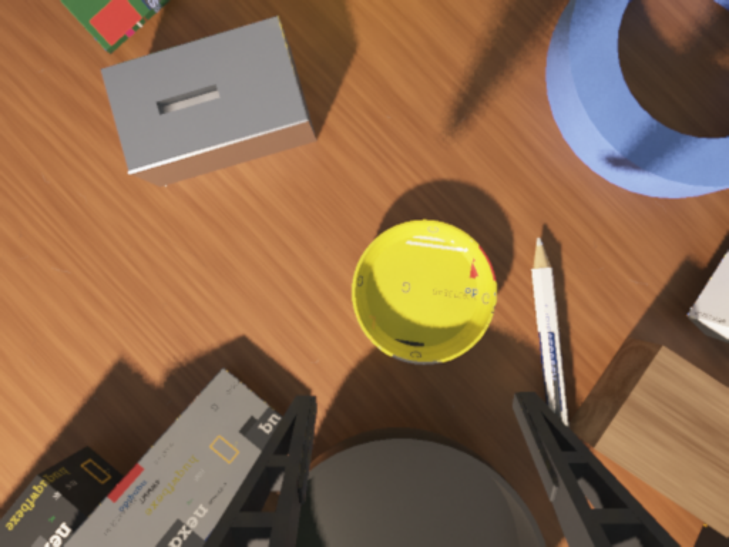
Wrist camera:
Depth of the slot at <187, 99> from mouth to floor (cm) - 0.5cm
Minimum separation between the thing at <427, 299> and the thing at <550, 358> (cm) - 2.0cm
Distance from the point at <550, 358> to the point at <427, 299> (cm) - 5.9cm
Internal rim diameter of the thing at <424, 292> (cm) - 6.0cm
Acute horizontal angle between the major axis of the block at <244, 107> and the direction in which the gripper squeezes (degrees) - 15 deg
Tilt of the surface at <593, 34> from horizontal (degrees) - 0 deg
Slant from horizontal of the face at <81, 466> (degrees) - 90 deg
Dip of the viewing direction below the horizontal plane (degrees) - 88 deg
